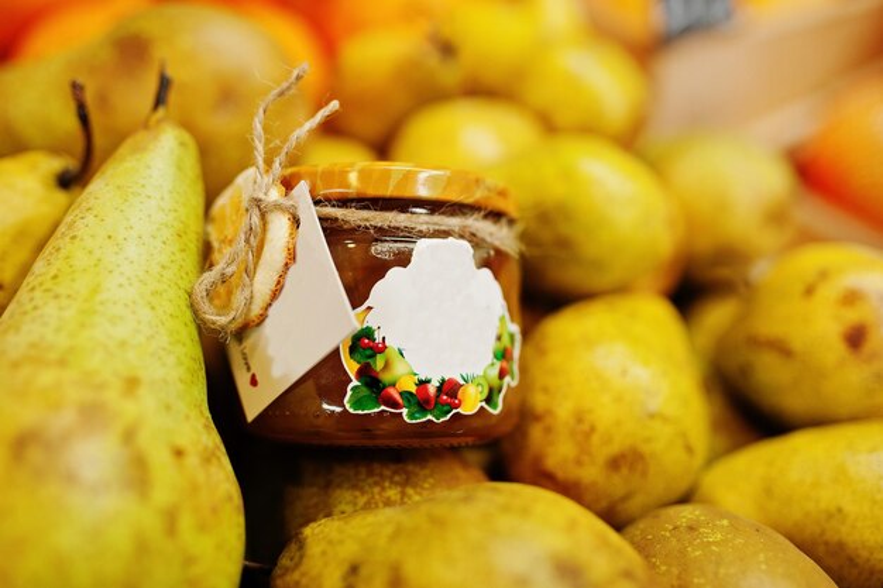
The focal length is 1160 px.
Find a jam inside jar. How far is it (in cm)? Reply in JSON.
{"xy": [409, 315], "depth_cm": 29.5}
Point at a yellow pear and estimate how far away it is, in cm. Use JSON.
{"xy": [610, 406], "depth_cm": 35.3}
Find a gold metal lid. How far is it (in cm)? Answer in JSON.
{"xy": [401, 184], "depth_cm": 29.6}
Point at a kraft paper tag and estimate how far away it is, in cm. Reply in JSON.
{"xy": [292, 320], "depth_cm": 29.4}
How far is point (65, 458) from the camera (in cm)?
24.4
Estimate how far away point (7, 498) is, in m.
0.240
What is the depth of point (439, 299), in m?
0.298
